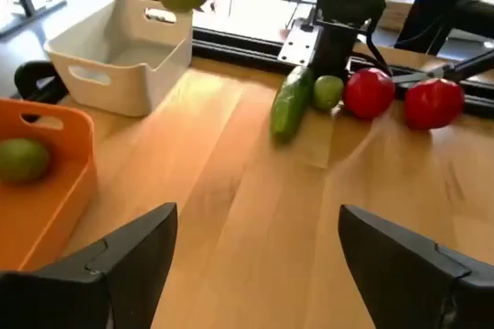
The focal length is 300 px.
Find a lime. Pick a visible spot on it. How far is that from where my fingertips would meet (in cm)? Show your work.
Where the fingertips would meet: pixel (258, 219), depth ≈ 11.0 cm
Lime: pixel (19, 158), depth ≈ 29.3 cm
Forward = object depth - fingertip depth = 29.3 - 11.0 = 18.3 cm
Right of the fingertips ≈ -22.1 cm
Down from the fingertips ≈ -2.8 cm
Total distance = sqrt(forward^2 + right^2 + down^2) = sqrt(18.3^2 + (-22.1)^2 + (-2.8)^2) = 28.8 cm
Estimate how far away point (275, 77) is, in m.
0.48
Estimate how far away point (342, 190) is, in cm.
33.6
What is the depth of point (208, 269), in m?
0.27
